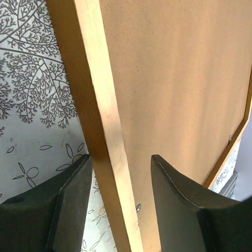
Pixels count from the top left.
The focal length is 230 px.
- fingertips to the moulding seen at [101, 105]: 4.3 centimeters.
